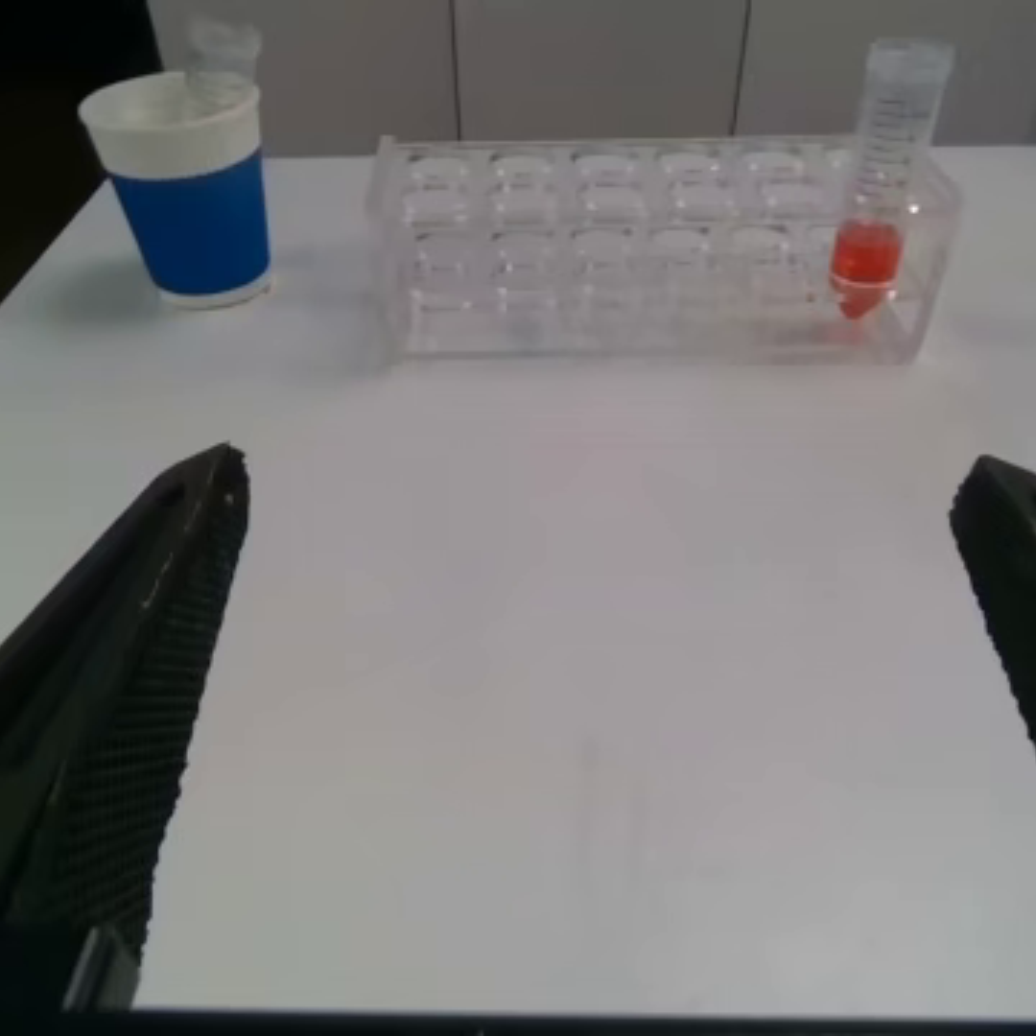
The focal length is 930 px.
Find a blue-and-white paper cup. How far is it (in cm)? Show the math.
Pixel: (179, 153)
Endpoints: (166, 72), (183, 305)
Size in the image = sqrt((183 - 166)^2 + (305 - 72)^2) = 234 px
Physical size: about 11.0 cm
Distance = focal length * physical size / size in the image = 930 * 11.0 / 234 = 43.7 cm
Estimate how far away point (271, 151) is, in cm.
122.7
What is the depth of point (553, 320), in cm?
40.8
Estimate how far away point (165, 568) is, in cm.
9.5
